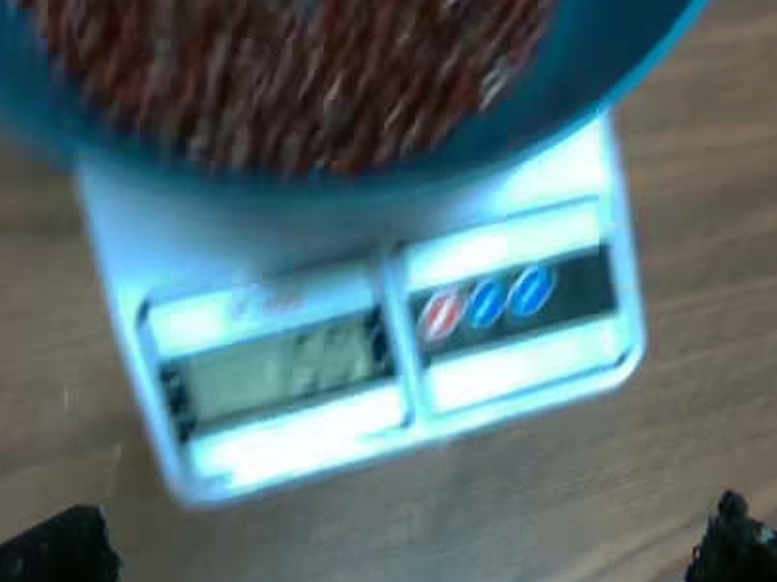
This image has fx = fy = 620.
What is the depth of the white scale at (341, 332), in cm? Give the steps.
Real size ~ 15.5 cm
Edge pixels: (117, 336), (636, 271)
Size in pixels = sqrt((636 - 117)**2 + (336 - 271)**2) = 523 px
Distance = focal length * real size / size in pixels = 620 * 15.5 / 523 = 18.4 cm
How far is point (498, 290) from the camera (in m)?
0.19
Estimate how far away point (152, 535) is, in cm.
19.4
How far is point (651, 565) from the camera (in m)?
0.22
